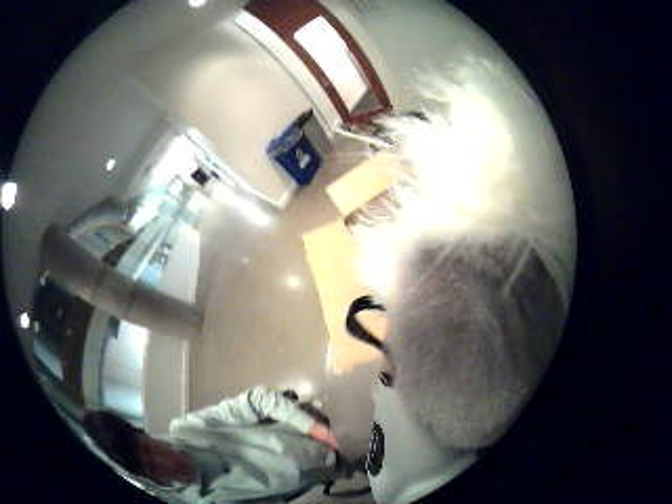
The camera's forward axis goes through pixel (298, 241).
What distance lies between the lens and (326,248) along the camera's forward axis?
0.338 meters

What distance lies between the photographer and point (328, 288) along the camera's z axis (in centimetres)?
28.7

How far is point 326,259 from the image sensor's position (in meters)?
0.325
